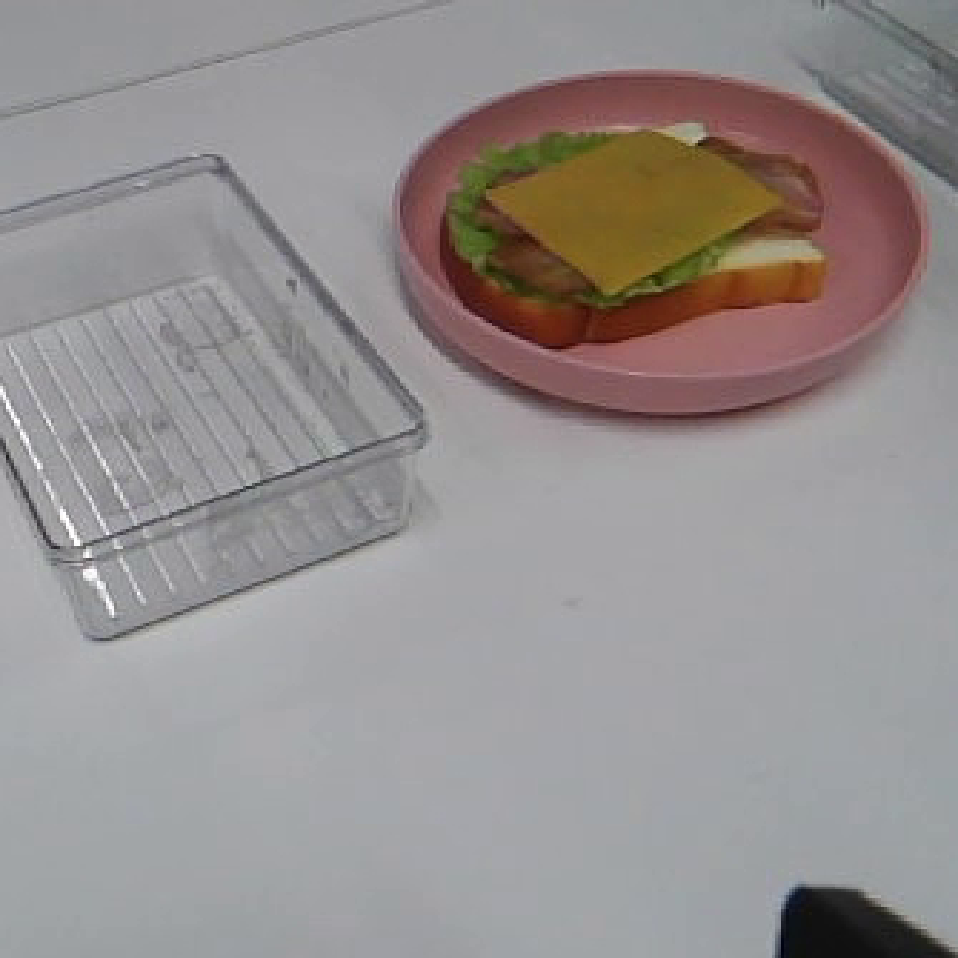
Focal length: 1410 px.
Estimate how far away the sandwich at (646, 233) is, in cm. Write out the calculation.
Actual size ≈ 15.0 cm
Edge pixels: (441, 247), (818, 223)
Apparent size = √((818 − 441)² + (247 − 223)²) = 378 px
Depth = focal length × actual size / apparent size = 1410 × 15.0 / 378 = 56.0 cm
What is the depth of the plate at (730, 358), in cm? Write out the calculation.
Actual size ≈ 20.4 cm
Edge pixels: (398, 243), (927, 243)
Apparent size = 927 − 398 = 529 px
Depth = focal length × actual size / apparent size = 1410 × 20.4 / 529 = 54.4 cm
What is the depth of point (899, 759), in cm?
42.9
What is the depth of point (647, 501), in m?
0.505
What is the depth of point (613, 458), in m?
0.520
